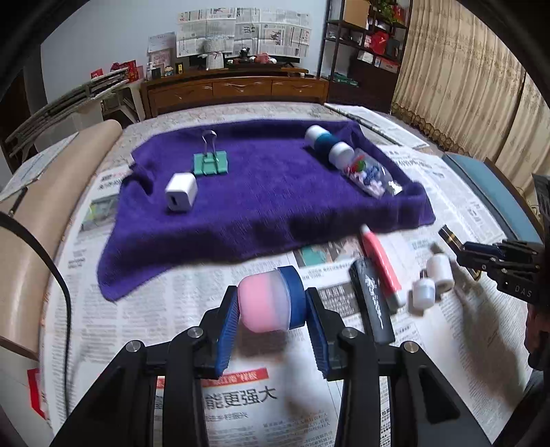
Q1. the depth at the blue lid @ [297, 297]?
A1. 10.4 cm

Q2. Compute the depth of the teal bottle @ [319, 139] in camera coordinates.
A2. 26.9 cm

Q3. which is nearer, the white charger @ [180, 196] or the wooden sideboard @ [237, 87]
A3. the white charger

